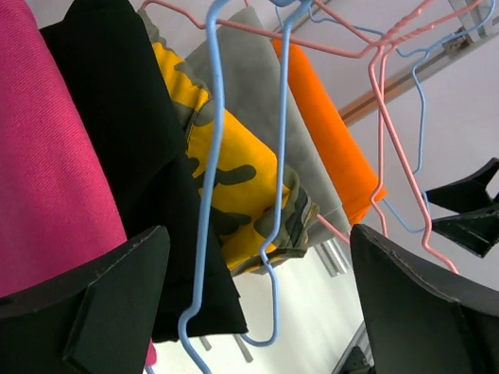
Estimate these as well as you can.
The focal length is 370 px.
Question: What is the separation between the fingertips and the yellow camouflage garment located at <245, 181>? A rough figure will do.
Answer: Around 7 inches to the yellow camouflage garment located at <245, 181>.

